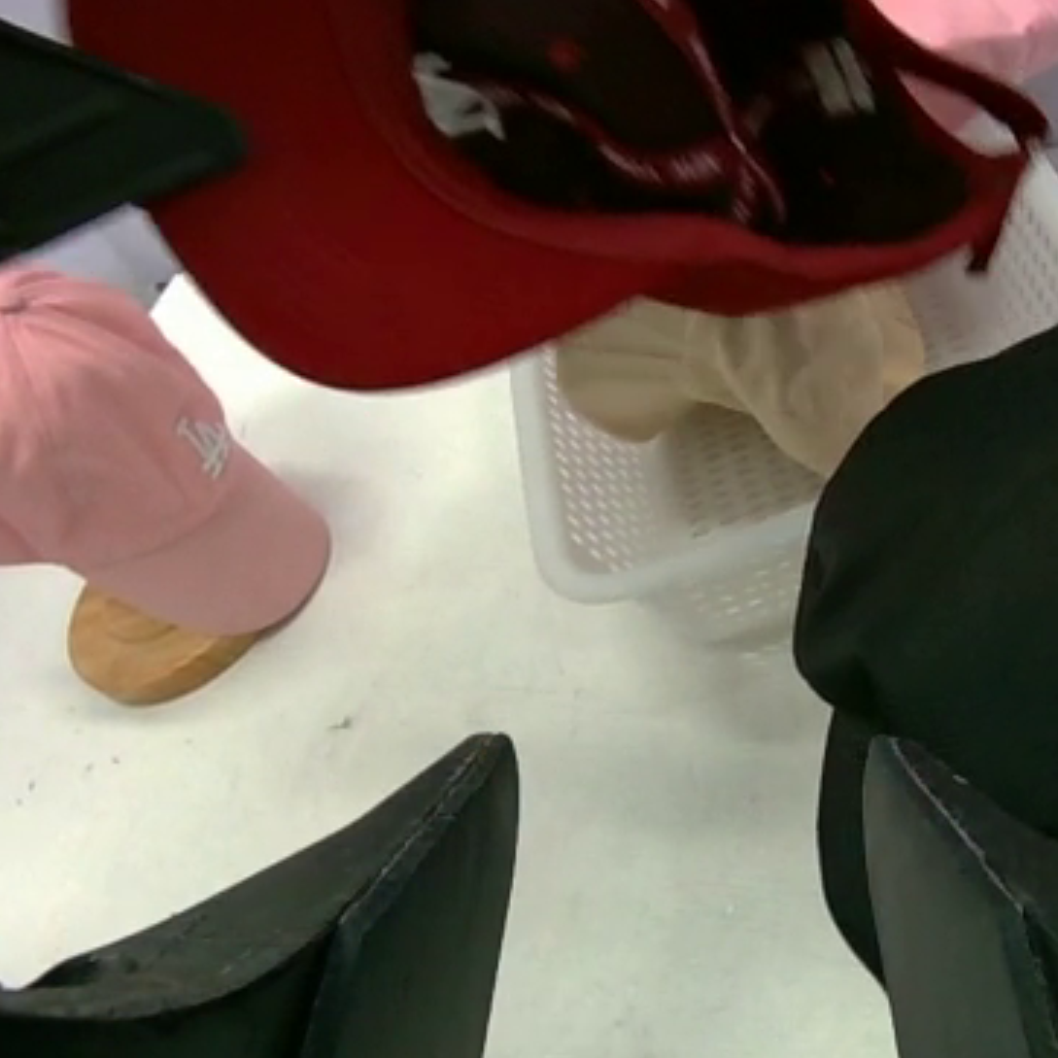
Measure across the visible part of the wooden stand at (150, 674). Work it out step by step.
Physical size ≈ 5.0 cm
Edges: (142, 707), (165, 625)
Apparent size = √((165 − 142)² + (707 − 625)²) = 85 px
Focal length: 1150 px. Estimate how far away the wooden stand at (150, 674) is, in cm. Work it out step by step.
Depth = focal length × physical size ÷ apparent size = 1150 × 5.0 ÷ 85 = 67.6 cm
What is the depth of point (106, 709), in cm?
69.3
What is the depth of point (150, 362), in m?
0.593
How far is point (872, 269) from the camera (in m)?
0.383
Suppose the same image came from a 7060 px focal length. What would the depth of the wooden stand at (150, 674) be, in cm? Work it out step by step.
Depth = focal length × physical size ÷ apparent size = 7060 × 5.0 ÷ 85 = 415.3 cm
